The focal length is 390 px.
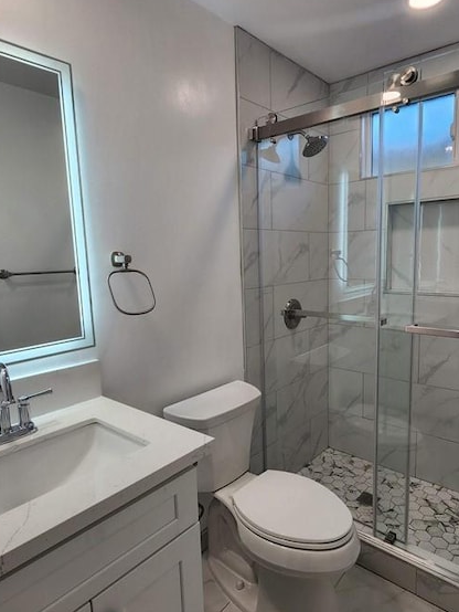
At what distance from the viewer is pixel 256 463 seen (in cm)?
217

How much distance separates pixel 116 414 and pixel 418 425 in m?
1.74

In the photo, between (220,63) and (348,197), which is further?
(348,197)

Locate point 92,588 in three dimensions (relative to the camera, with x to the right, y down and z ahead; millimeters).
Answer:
(-278, 581, 860)

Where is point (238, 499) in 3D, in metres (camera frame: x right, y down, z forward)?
(0.04, 0.73, 1.51)

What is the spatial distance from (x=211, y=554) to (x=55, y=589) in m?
1.14

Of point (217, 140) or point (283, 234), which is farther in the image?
point (283, 234)

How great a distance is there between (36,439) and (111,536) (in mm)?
402

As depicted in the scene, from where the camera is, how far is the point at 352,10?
1624 millimetres

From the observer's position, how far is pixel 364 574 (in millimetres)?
1725

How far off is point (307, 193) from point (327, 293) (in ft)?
1.89

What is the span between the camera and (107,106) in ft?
4.60

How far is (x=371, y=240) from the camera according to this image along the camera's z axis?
6.61 feet

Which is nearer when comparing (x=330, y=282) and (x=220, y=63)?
(x=220, y=63)

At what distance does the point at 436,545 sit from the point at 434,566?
165mm

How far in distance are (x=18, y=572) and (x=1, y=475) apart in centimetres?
41

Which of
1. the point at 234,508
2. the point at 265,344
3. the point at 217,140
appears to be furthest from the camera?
the point at 265,344

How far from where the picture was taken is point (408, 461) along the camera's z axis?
1.96 metres

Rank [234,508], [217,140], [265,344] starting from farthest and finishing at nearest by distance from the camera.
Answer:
[265,344]
[217,140]
[234,508]

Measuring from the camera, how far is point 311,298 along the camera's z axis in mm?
2231

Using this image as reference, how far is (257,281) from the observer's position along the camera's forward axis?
2061 mm

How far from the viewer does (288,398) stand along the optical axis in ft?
7.52

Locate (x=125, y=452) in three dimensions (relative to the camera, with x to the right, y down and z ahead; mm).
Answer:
(-287, 412, 1159)
